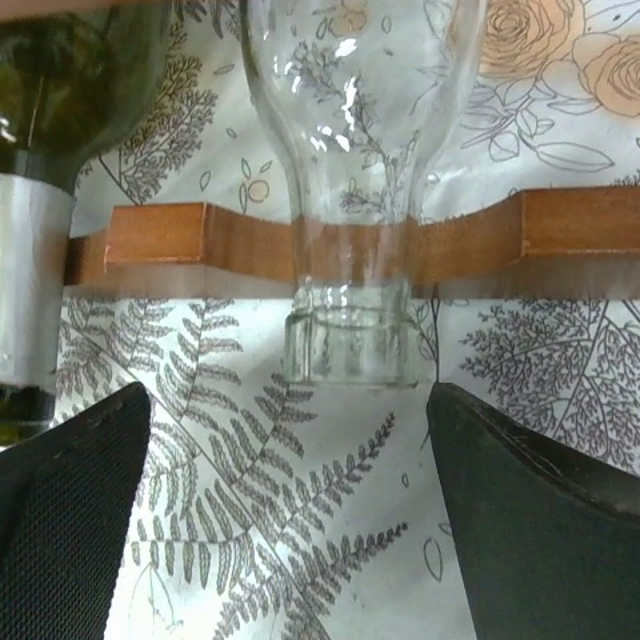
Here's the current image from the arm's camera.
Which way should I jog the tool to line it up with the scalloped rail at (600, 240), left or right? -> right
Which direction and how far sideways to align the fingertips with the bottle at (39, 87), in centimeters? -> left by 6.3 centimeters
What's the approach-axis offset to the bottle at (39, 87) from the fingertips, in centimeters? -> 5.6 centimeters
